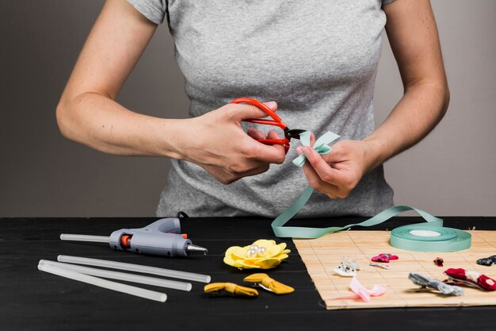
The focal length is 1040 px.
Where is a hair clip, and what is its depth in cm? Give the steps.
Location: (435, 284)
Edge pixels: (408, 275), (463, 293)
Apparent size = √((463 - 408)² + (293 - 275)²) = 58 px
Real size ≈ 6.7 cm
Distance = focal length · real size / apparent size = 1040 · 6.7 / 58 = 120.1 cm
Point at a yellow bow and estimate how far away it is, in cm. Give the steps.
Location: (231, 289)
Edge pixels: (205, 286), (257, 293)
Apparent size = √((257 - 205)² + (293 - 286)²) = 52 px
Real size ≈ 6.1 cm
Distance = focal length · real size / apparent size = 1040 · 6.1 / 52 = 122.0 cm
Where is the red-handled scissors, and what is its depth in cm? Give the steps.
Location: (271, 122)
Edge pixels: (238, 98), (290, 139)
Apparent size = √((290 - 238)² + (139 - 98)²) = 66 px
Real size ≈ 9.3 cm
Distance = focal length · real size / apparent size = 1040 · 9.3 / 66 = 146.5 cm
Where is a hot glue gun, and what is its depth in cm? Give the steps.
Location: (147, 240)
Edge pixels: (60, 236), (206, 249)
Apparent size = √((206 - 60)² + (249 - 236)²) = 147 px
Real size ≈ 19.4 cm
Distance = focal length · real size / apparent size = 1040 · 19.4 / 147 = 137.3 cm
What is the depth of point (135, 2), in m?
1.68
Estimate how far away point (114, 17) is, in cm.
169.1
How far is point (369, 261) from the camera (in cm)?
134.7
